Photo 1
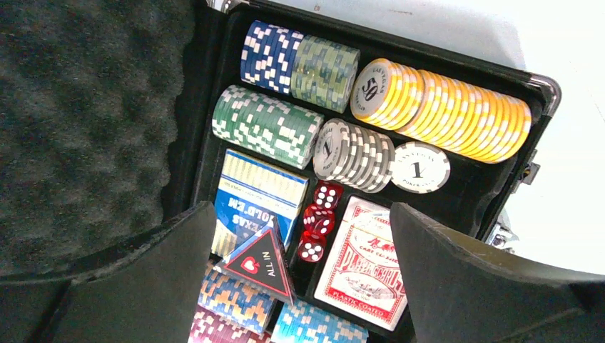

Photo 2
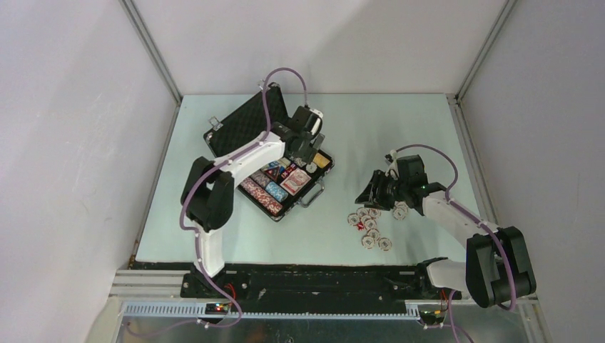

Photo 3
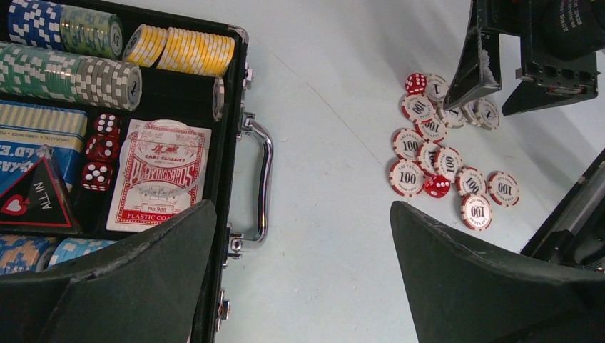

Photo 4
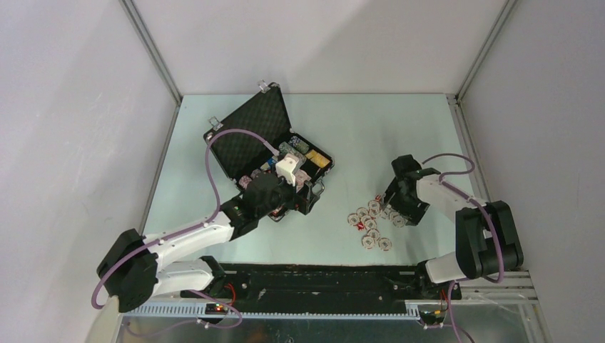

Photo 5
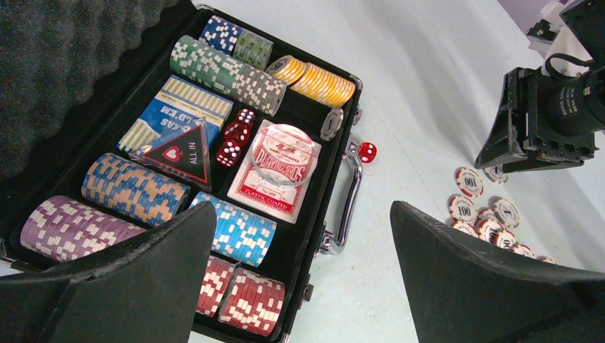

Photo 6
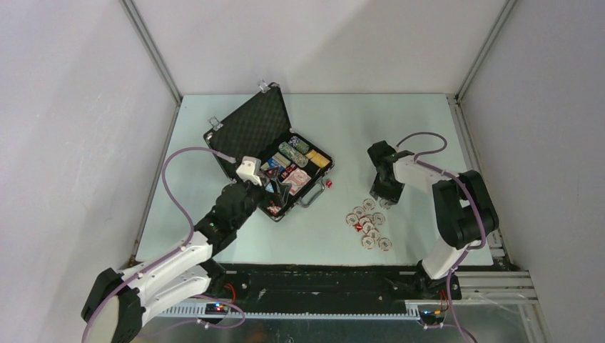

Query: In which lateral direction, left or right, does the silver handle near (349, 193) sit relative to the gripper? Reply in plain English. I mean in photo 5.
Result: The lateral correction needed for the silver handle near (349, 193) is to the right.
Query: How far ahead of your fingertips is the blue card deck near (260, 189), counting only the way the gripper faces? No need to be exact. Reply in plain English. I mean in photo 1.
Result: The approach depth from the fingertips to the blue card deck near (260, 189) is about 5 cm.
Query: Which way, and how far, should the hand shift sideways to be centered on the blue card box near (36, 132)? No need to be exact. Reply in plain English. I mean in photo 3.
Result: To line the gripper up with the blue card box near (36, 132), it needs to move 20 cm to the left.
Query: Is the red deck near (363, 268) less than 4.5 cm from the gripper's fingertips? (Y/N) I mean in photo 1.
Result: N
